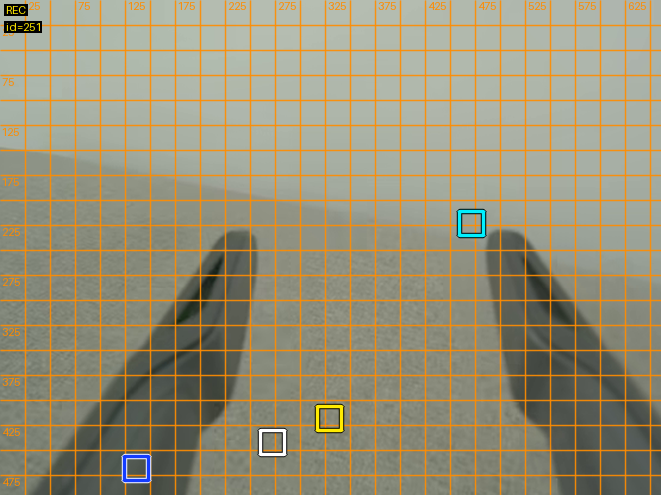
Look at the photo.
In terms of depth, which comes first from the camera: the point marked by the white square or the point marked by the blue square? Between the point marked by the white square and the point marked by the blue square, the one more in the foreground is the point marked by the blue square.
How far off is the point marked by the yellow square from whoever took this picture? The camera is separated from the point marked by the yellow square by 303 millimetres.
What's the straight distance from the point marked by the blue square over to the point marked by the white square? The estimated distance from the point marked by the white square to the point marked by the blue square is 233 millimetres.
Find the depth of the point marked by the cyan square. Looking through the camera, the point marked by the cyan square is about 646 millimetres away.
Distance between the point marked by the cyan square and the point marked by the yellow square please As the crow flies, the point marked by the cyan square to the point marked by the yellow square is 395 millimetres.
